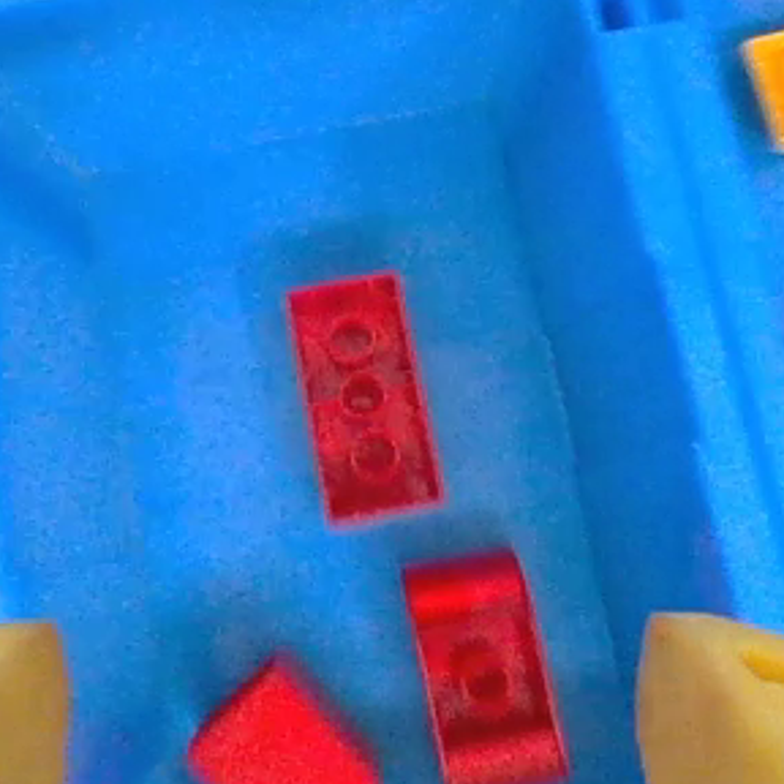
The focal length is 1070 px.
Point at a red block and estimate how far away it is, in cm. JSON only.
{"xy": [352, 328], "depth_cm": 29.2}
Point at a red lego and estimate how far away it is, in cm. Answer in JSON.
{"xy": [491, 698], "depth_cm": 27.5}
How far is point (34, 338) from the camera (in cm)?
24.4
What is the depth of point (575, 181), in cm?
24.9
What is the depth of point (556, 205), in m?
0.27
